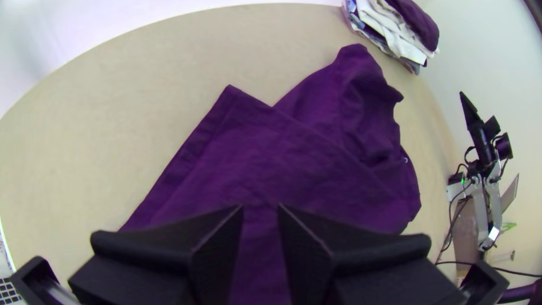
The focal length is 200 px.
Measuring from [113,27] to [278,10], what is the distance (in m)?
0.356

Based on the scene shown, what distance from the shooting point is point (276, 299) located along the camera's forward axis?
0.659ft

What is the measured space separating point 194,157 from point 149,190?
67mm

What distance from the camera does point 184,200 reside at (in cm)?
20.3

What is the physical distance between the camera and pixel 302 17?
410 millimetres

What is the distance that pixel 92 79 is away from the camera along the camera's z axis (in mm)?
204

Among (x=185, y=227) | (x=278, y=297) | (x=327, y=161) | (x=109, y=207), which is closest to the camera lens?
(x=185, y=227)

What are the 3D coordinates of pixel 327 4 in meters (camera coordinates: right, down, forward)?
(0.181, -0.460, 0.496)

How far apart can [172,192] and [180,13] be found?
1.102ft

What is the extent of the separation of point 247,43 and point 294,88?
11.8 cm

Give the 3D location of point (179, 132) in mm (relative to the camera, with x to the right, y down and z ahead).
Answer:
(-113, -25, 233)

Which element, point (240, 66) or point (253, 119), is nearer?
point (253, 119)

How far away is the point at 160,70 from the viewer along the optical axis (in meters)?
0.249

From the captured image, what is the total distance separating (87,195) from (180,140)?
143 mm

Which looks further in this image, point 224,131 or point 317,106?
point 317,106

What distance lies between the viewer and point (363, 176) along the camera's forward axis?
26.8 centimetres

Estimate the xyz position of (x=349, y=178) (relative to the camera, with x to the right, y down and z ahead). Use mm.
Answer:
(108, 35, 265)

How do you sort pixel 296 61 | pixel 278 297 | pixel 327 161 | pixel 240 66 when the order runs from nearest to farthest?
pixel 278 297 < pixel 327 161 < pixel 240 66 < pixel 296 61

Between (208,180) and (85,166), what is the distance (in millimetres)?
167

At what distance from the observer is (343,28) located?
463 mm

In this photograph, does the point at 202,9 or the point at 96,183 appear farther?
the point at 202,9

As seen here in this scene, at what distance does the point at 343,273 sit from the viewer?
0.040 m

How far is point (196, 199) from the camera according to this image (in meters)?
0.208
